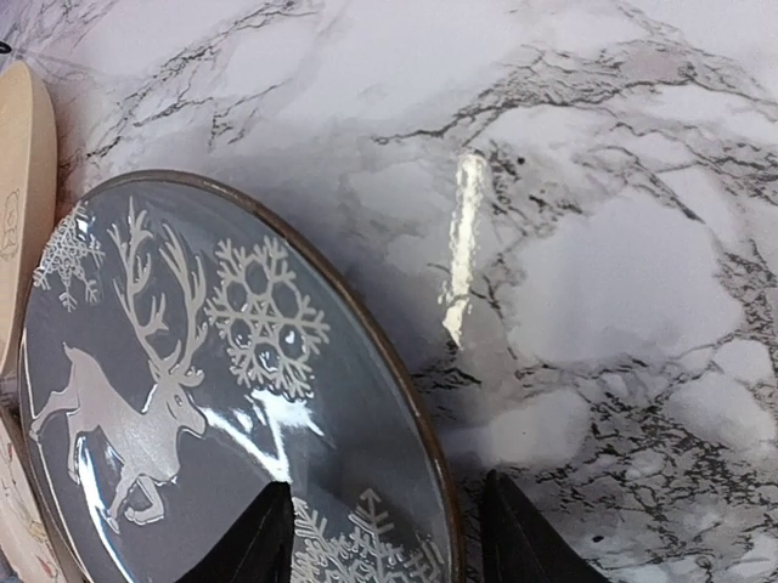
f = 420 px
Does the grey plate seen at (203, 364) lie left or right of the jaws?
left

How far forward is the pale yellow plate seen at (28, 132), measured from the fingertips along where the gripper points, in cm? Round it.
10 centimeters

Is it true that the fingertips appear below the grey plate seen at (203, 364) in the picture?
yes

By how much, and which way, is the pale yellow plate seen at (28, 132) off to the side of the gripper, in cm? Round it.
left: 17 centimeters

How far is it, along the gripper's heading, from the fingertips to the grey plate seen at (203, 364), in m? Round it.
0.03 meters

